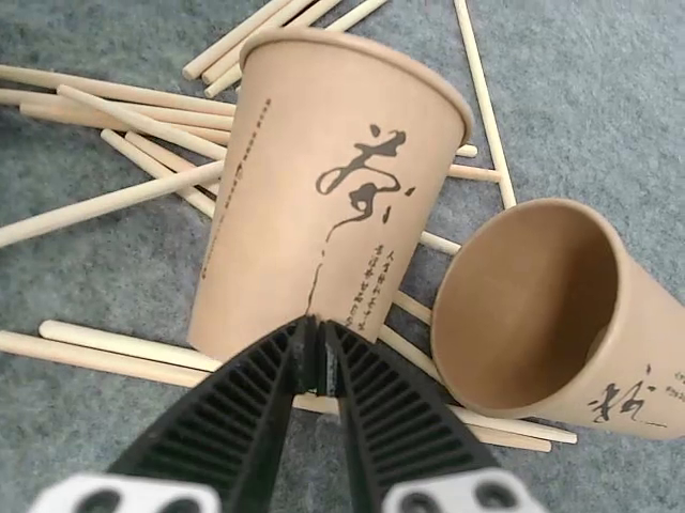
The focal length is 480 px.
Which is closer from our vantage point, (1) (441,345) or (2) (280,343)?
(2) (280,343)

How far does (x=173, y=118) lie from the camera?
174 millimetres

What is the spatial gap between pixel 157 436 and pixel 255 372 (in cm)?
2.6

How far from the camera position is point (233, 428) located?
0.093m

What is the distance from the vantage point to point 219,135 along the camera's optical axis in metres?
0.180

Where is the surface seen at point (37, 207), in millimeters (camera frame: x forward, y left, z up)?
(157, 96, 14)

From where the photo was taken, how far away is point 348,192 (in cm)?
11.8

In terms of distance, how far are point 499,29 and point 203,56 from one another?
0.161 meters

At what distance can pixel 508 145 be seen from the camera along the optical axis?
9.37 inches

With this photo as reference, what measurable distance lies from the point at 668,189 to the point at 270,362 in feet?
0.831

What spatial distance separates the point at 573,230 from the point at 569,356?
0.059 metres

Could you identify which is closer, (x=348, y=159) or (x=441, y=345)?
(x=348, y=159)

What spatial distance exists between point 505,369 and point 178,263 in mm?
126

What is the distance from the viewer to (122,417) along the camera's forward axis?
0.146 metres

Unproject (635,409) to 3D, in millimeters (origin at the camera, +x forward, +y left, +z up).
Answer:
(149, -91, -48)

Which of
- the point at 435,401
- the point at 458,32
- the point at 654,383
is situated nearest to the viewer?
the point at 435,401

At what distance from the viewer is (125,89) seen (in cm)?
17.1

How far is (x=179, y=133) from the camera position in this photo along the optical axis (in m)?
0.172

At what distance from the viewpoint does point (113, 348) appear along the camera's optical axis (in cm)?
14.7

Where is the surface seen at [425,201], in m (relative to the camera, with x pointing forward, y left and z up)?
(0.134, -0.024, 0.014)

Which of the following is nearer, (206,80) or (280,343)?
(280,343)

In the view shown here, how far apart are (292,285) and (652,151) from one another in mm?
244

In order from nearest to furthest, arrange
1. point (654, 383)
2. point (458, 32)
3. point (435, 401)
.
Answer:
point (435, 401) → point (654, 383) → point (458, 32)
